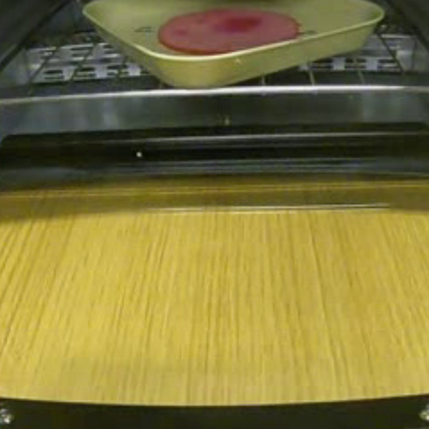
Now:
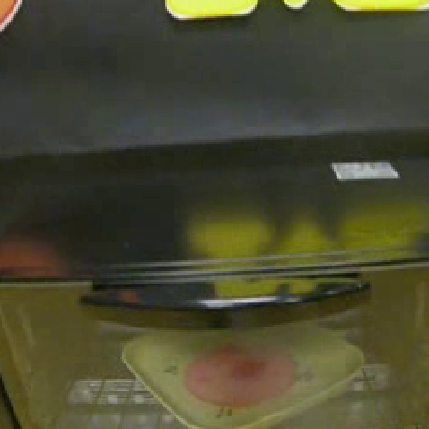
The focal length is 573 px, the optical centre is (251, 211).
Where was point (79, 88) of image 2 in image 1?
out of view
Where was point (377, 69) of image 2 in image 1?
out of view
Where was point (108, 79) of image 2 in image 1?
out of view
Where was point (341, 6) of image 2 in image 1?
out of view
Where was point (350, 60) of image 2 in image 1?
out of view
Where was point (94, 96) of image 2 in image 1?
out of view
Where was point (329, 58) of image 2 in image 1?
out of view
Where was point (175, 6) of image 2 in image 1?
out of view
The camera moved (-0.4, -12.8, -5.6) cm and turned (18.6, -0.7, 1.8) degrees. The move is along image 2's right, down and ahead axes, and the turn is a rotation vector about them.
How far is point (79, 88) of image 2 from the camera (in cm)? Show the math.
Same point in image 1: out of view, so can't triangulate
Depth by eye ≈ 62.0 cm
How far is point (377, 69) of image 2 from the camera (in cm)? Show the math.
Same point in image 1: out of view, so can't triangulate
Depth by eye ≈ 63.8 cm
